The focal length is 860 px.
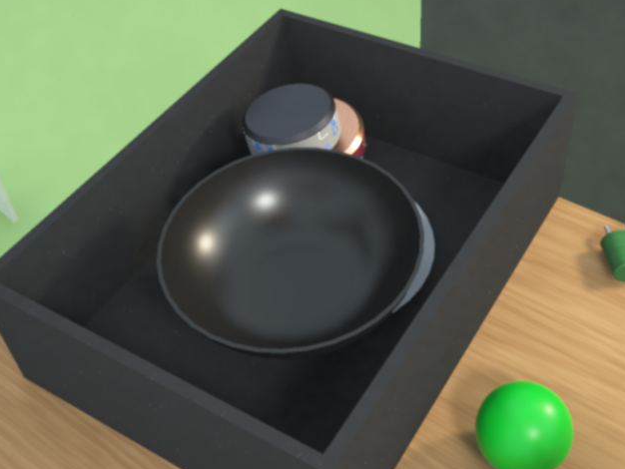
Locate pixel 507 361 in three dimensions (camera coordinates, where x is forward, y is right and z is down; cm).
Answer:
(67.9, 15.4, 10.1)

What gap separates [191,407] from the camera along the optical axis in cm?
54.1

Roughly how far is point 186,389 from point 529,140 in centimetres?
39.7

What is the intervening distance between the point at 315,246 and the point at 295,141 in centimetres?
9.8

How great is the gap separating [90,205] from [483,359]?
0.336 metres

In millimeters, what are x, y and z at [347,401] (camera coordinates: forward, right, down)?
(661, 27, 129)

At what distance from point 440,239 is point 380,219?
0.116 meters

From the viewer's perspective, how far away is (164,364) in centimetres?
69.7

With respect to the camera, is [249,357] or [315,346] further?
[249,357]

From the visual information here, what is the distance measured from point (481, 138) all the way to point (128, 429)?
40.6 centimetres

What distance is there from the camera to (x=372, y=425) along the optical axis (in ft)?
1.752

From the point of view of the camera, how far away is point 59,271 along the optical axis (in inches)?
26.72

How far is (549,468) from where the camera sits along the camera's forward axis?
577 millimetres

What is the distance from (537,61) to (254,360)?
0.614 m

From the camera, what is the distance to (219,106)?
2.588ft

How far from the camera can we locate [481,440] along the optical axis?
58.9cm

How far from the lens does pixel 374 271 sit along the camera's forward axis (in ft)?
2.166

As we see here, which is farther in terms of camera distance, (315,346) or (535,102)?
(535,102)

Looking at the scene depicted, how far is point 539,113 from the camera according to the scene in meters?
0.738

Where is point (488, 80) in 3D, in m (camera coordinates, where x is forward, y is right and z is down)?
(0.744, 0.153, -0.134)
